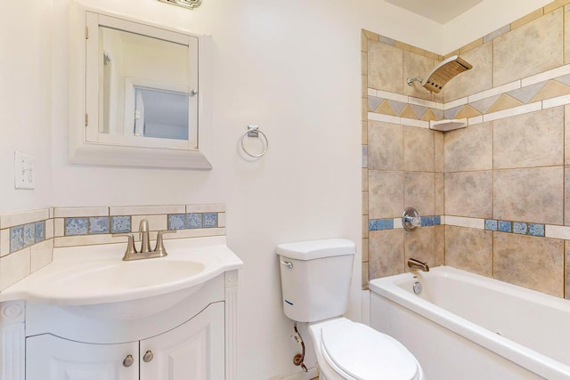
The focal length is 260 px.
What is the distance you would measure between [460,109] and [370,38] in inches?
34.1

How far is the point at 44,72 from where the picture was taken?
3.34 ft

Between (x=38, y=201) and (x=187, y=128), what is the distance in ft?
2.05

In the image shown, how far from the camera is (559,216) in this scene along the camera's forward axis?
4.78 ft

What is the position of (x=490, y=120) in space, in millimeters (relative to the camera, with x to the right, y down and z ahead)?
(1378, -466, 1771)

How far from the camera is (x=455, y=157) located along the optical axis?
1976 millimetres

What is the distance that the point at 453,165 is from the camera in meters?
1.99

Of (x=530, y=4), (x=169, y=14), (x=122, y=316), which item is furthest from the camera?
(x=530, y=4)

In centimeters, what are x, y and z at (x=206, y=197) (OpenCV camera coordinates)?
(-39, 4, 132)

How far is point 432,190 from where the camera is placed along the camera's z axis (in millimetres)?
2012

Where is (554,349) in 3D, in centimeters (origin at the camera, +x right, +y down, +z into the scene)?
(138, 81, 135)

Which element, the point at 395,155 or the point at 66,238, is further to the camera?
the point at 395,155

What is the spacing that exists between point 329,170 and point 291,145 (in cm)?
30

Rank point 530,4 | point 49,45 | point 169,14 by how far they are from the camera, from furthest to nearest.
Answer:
point 530,4 > point 169,14 > point 49,45

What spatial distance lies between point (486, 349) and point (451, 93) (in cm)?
175

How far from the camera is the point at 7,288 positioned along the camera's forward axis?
0.76m

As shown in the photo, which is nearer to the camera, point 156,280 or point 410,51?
point 156,280

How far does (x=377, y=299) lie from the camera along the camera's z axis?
1702 mm

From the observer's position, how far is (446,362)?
4.17 feet

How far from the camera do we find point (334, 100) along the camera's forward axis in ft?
5.44

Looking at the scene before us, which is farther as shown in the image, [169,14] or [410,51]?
[410,51]

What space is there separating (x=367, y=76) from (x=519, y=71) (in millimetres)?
910

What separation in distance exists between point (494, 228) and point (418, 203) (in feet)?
1.57
